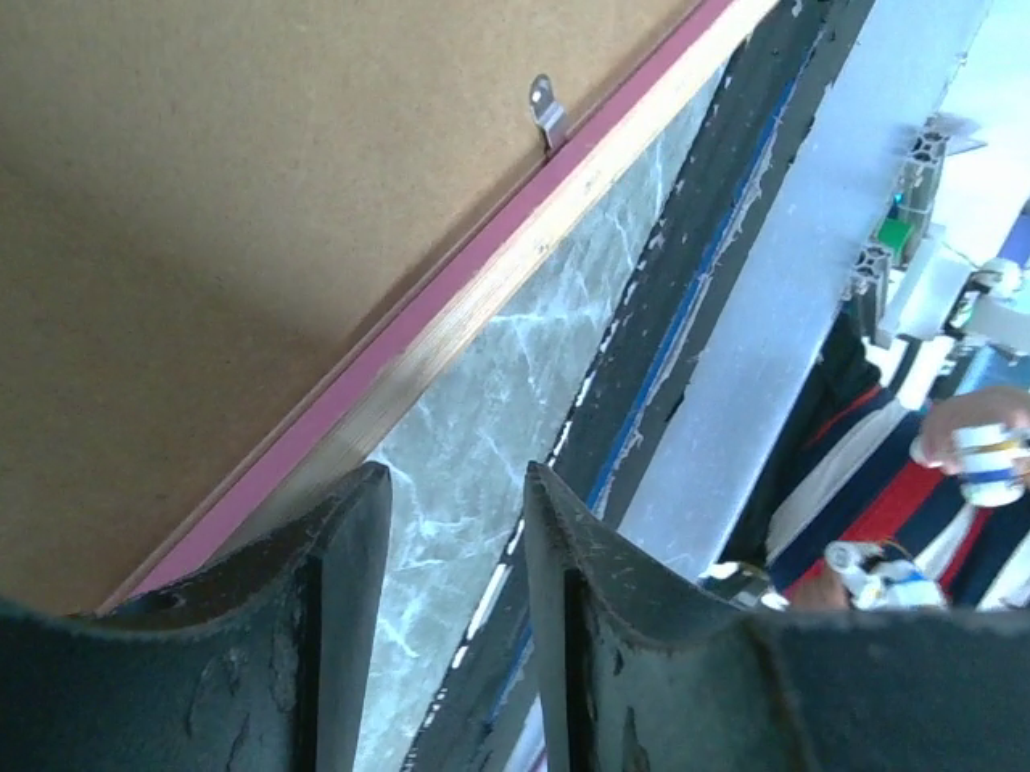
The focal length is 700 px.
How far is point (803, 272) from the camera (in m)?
0.49
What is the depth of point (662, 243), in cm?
26.6
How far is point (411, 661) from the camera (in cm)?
24.9
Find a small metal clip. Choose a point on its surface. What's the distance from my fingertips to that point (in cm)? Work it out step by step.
Where the fingertips would meet: pixel (452, 472), depth: about 14.9 cm
Small metal clip: pixel (551, 119), depth: about 16.0 cm
Forward = object depth - fingertip depth = 16.0 - 14.9 = 1.1 cm
Right of the fingertips: about 2.2 cm
Down from the fingertips: about -8.0 cm
Total distance = sqrt(forward^2 + right^2 + down^2) = sqrt(1.1^2 + 2.2^2 + (-8.0)^2) = 8.4 cm
